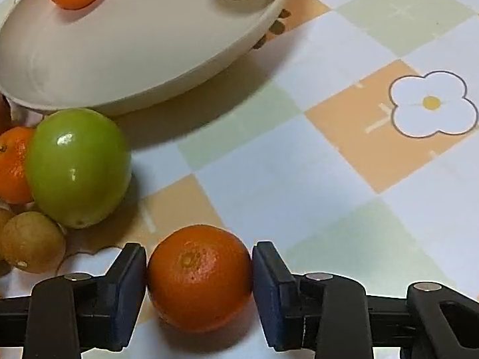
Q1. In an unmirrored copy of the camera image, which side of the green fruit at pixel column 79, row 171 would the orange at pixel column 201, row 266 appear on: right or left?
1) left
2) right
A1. 2) right

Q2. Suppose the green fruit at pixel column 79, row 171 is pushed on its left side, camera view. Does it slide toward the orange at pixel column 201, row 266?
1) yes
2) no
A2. 1) yes

